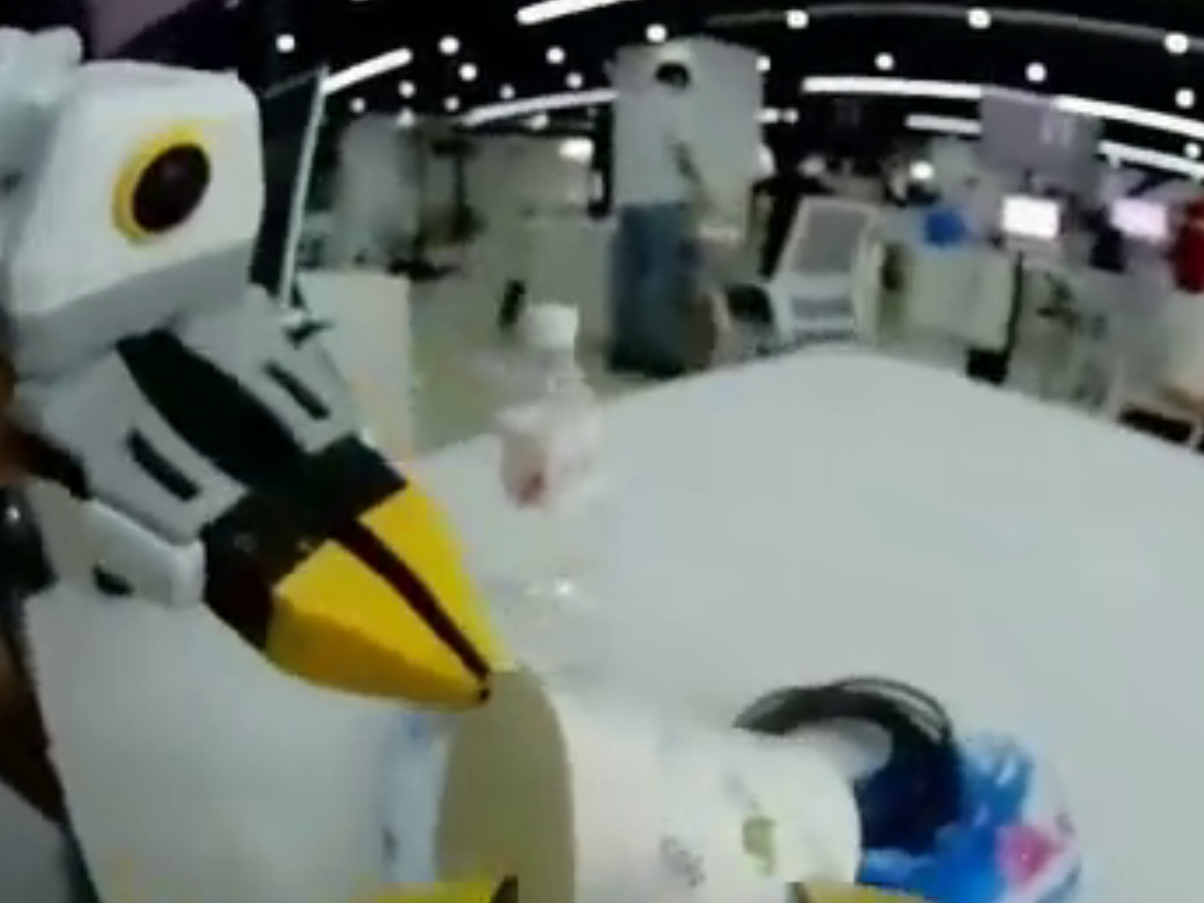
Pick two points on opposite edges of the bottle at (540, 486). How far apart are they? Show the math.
Physical size ≈ 5.6 cm
Opposite edges: (505, 486), (600, 486)
Size in pixels = 600 − 505 = 95 px
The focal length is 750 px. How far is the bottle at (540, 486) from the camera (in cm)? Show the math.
Depth = focal length × physical size ÷ size in pixels = 750 × 5.6 ÷ 95 = 44.2 cm
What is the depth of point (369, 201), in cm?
428.9
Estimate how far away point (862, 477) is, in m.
0.671
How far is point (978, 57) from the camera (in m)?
4.094
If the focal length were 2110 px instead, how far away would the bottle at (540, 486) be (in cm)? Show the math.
Depth = focal length × physical size ÷ size in pixels = 2110 × 5.6 ÷ 95 = 124.4 cm
